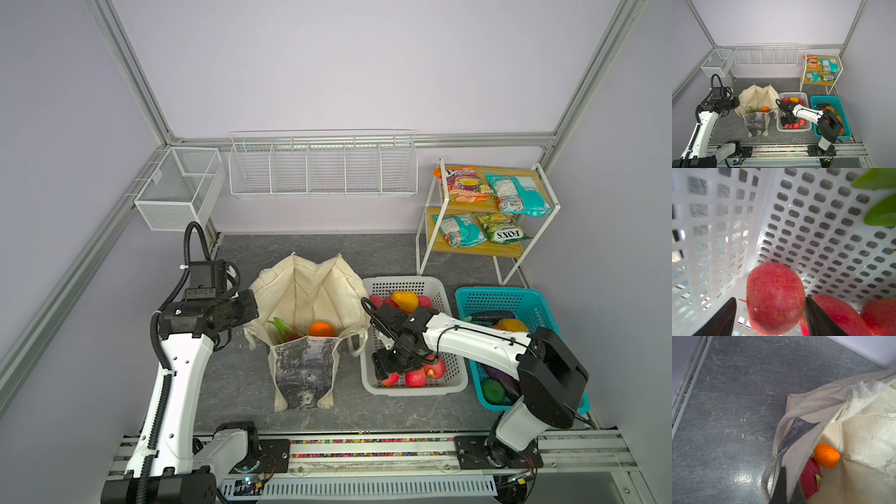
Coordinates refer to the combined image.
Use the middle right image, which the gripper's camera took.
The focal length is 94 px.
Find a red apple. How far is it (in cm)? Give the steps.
Pixel: (775, 284)
Endpoints: (746, 299), (805, 299)
Apparent size = 805 - 746 = 59 px
Physical size: about 4.9 cm
Depth = focal length * physical size / apparent size = 94 * 4.9 / 59 = 7.8 cm
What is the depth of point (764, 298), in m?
0.069
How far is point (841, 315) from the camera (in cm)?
8.2
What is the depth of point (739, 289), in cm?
12.8
